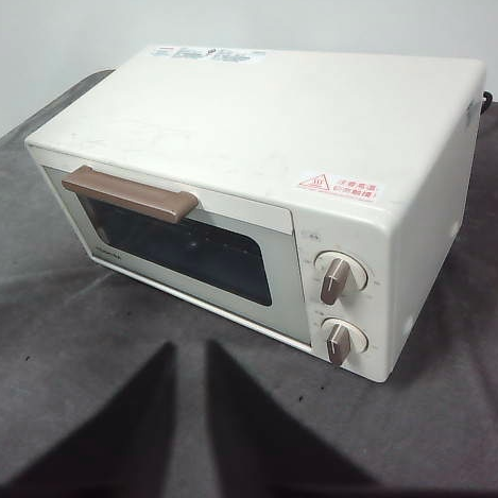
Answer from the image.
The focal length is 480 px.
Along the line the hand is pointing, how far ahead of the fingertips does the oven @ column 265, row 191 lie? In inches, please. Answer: ~8.3 in
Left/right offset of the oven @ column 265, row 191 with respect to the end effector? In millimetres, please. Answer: right: 52 mm
